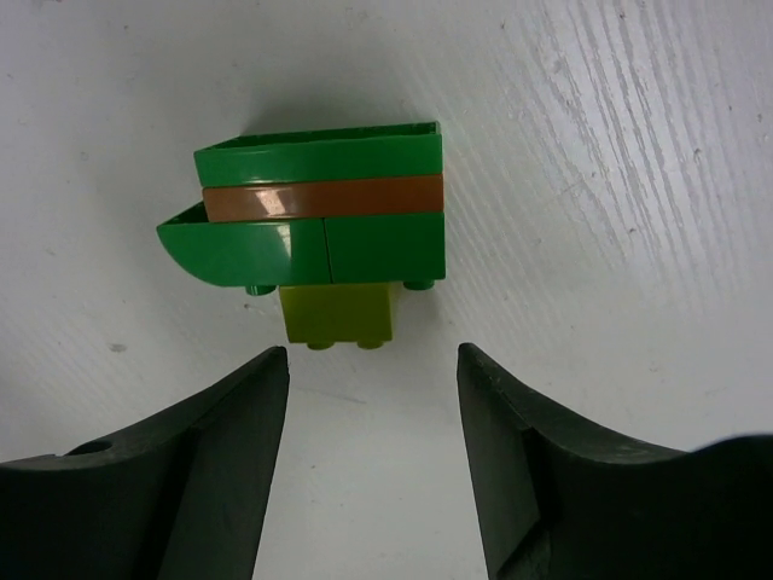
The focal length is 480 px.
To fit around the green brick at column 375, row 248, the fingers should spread 1.8 centimetres.
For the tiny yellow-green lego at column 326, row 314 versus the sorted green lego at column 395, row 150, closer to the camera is the sorted green lego.
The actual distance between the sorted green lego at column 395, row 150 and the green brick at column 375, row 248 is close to 2.6 centimetres.
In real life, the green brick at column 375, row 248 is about 3.1 centimetres long.
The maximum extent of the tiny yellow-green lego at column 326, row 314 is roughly 3.2 centimetres.
